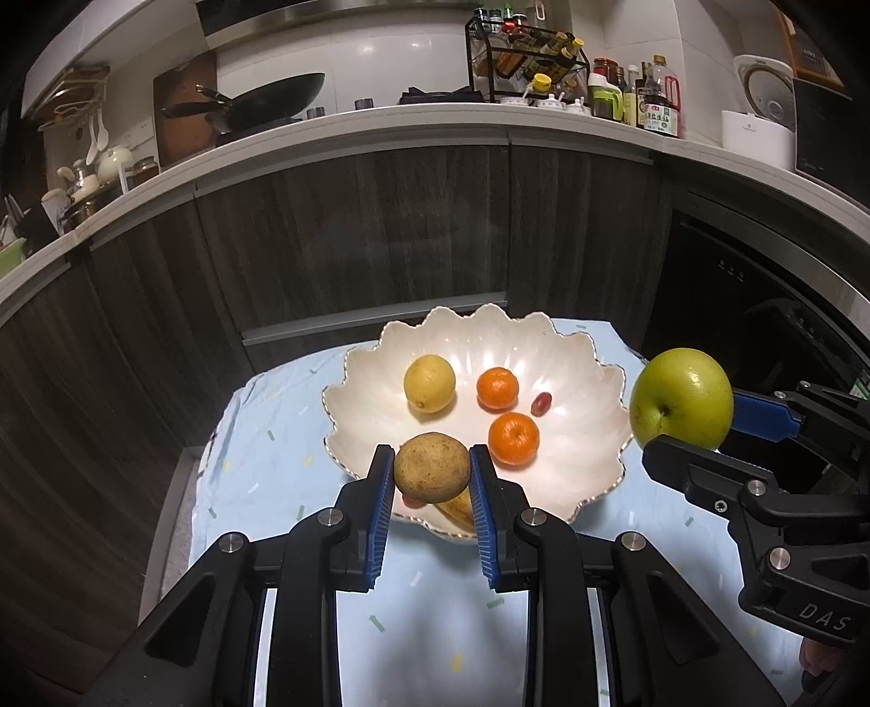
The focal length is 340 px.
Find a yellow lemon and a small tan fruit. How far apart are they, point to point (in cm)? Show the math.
Yellow lemon: at (430, 379), depth ≈ 32.4 cm
Small tan fruit: at (433, 465), depth ≈ 10.5 cm
Offset in the image plane ≈ 2.2 cm
Depth offset = 32.4 - 10.5 = 21.9 cm
Total distance = sqrt(offset in the image plane^2 + depth offset^2) = sqrt(2.2^2 + 21.9^2) = 22.0 cm
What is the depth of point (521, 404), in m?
0.353
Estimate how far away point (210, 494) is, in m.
0.269
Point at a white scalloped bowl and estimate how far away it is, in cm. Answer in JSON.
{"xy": [575, 467], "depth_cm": 27.5}
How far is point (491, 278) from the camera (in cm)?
65.6
